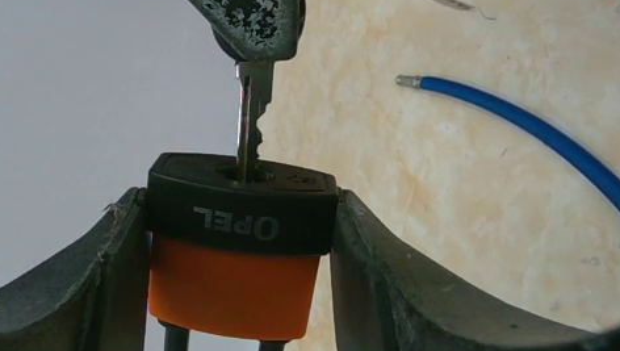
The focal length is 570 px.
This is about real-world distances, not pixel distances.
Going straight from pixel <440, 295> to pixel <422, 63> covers 42.1 centimetres.
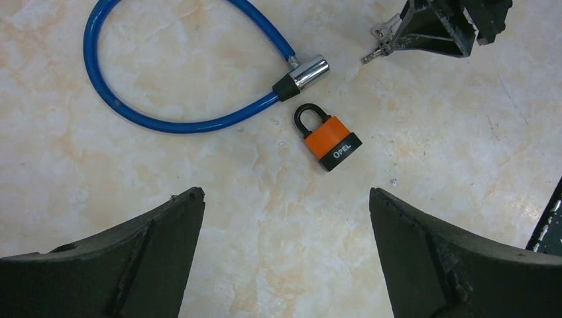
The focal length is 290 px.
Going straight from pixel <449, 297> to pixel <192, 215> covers 10.5 centimetres.
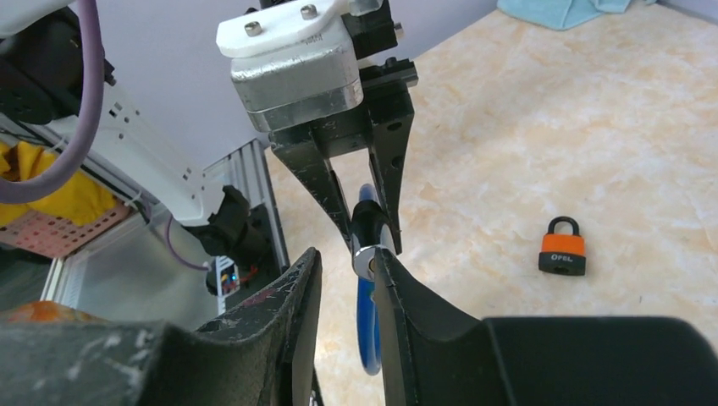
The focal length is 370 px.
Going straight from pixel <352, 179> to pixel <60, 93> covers 40.1 centimetres.
